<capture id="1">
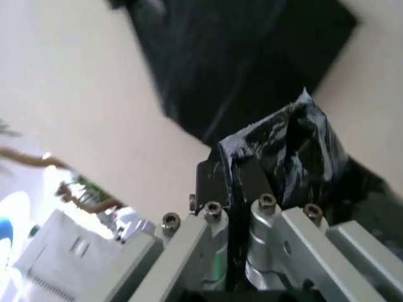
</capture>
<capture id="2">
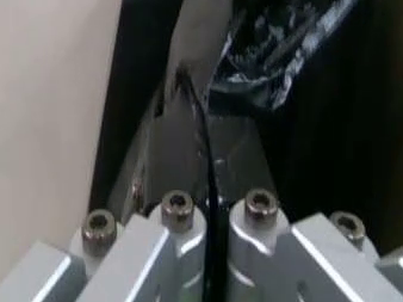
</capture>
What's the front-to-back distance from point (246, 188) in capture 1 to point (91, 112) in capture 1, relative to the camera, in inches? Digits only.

18.0

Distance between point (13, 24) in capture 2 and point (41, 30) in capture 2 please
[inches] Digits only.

0.8

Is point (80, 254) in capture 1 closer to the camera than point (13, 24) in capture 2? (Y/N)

N.

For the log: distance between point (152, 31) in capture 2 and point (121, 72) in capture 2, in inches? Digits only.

1.5

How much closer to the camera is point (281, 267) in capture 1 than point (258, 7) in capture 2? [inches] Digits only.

1.9

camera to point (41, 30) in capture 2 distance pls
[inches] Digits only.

11.6

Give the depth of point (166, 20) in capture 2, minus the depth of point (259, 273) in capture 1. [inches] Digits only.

7.7

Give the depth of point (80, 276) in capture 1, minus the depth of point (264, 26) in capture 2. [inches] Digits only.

36.8

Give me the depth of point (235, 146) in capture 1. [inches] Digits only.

4.8

